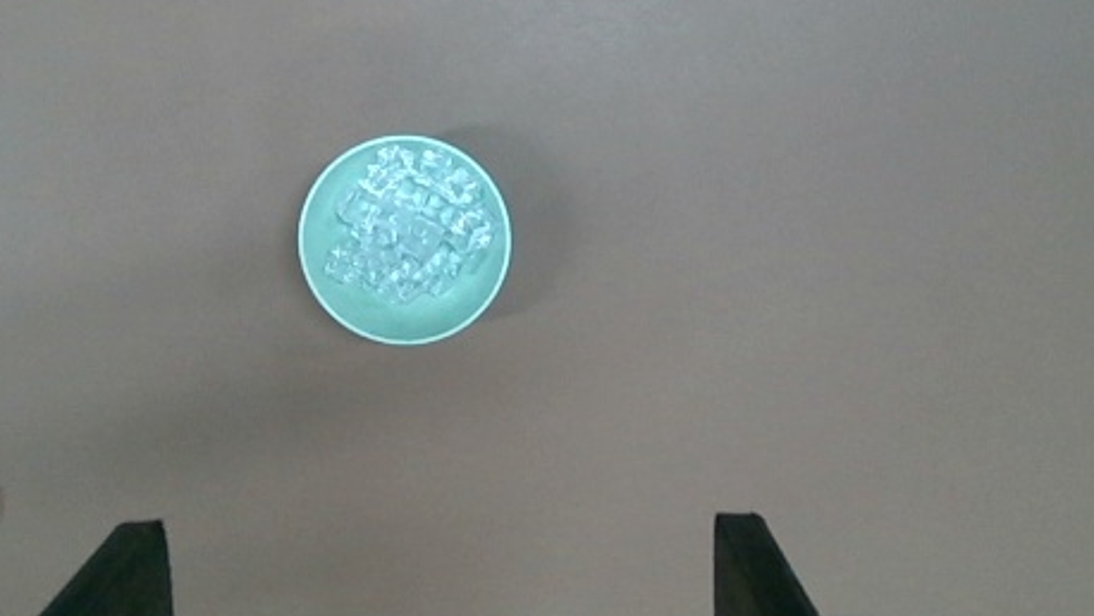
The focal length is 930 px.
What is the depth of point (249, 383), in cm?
64.4
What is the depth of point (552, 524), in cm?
65.9
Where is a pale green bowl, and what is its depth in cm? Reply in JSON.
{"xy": [433, 318], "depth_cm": 60.7}
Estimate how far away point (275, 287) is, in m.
0.637
